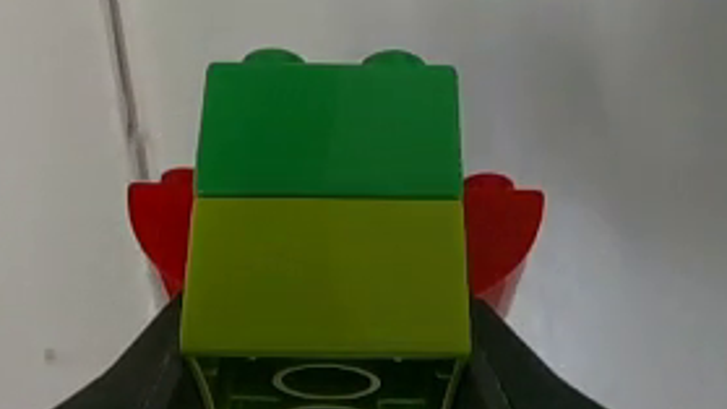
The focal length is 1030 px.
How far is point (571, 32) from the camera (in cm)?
23.8
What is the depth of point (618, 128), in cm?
23.4
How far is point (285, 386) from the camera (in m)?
0.123
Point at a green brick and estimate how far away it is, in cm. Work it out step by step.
Pixel: (290, 126)
Edges: (202, 123), (457, 126)
Span in the image = √((457 − 202)² + (126 − 123)²) = 255 px
Actual span ≈ 3.1 cm
Depth = focal length × actual span ÷ span in the image = 1030 × 3.1 ÷ 255 = 12.5 cm
